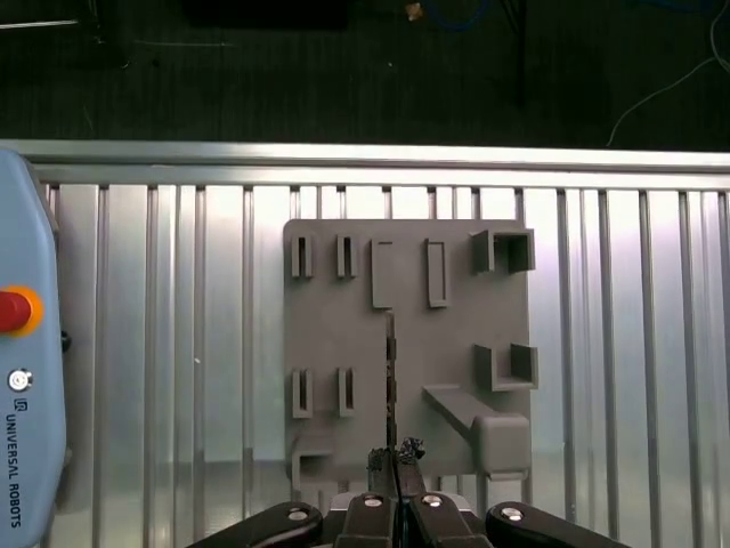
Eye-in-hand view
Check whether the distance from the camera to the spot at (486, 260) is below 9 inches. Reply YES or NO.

NO

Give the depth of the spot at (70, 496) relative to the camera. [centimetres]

around 35.6 centimetres

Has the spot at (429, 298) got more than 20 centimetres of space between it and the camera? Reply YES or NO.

YES

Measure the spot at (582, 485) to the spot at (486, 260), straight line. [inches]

around 8.6 inches

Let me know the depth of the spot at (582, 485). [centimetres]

around 39.1 centimetres

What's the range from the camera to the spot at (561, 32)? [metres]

around 1.273 metres

